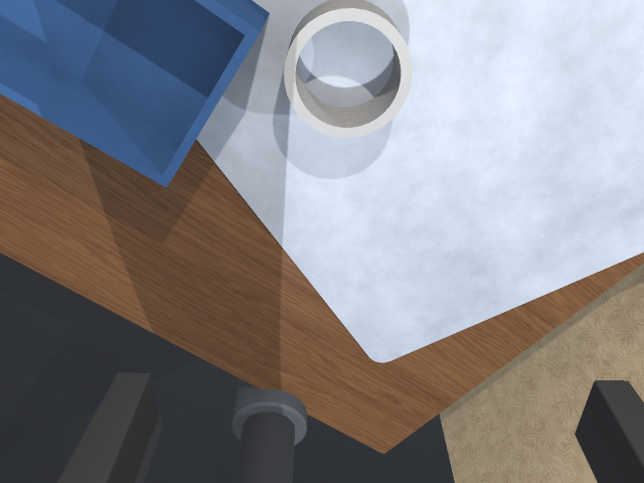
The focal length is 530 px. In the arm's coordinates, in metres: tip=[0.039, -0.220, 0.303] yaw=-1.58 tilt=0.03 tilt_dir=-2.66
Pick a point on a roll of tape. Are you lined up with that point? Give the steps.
Roll of tape: pixel (362, 113)
Going straight down, the gripper lands at: (338, 56)
Error right in the image: about 0.019 m
Error up in the image: about -0.039 m
Image right, in the arm's axes = (cos(yaw), sin(yaw)) = (cos(-1.58), sin(-1.58)) = (-0.009, -1.000)
Image up, in the arm's axes = (-sin(yaw), cos(yaw)) = (1.000, -0.009)
Move = error right * image right + error up * image up = 0.019 * (-0.009, -1.000) + (-0.039) * (1.000, -0.009) = (-0.039, -0.019) m
Target = tip + move = (0.039, -0.220) + (-0.039, -0.019) = (0.000, -0.239) m
Length of the move = sqrt((-0.039)^2 + (-0.019)^2) = 0.043 m
Lined up (within 0.02 m)? 0.043 >= 0.02, so no
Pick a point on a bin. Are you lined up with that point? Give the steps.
Bin: pixel (126, 69)
Going straight down, the gripper lands at: (338, 56)
Error right in the image: about -0.169 m
Error up in the image: about -0.012 m
Image right, in the arm's axes = (cos(yaw), sin(yaw)) = (cos(-1.58), sin(-1.58)) = (-0.009, -1.000)
Image up, in the arm's axes = (-sin(yaw), cos(yaw)) = (1.000, -0.009)
Move = error right * image right + error up * image up = -0.169 * (-0.009, -1.000) + (-0.012) * (1.000, -0.009) = (-0.010, 0.169) m
Target = tip + move = (0.039, -0.220) + (-0.010, 0.169) = (0.029, -0.051) m
Length of the move = sqrt((-0.010)^2 + 0.169^2) = 0.169 m
Lined up (within 0.02 m)? 0.169 >= 0.02, so no
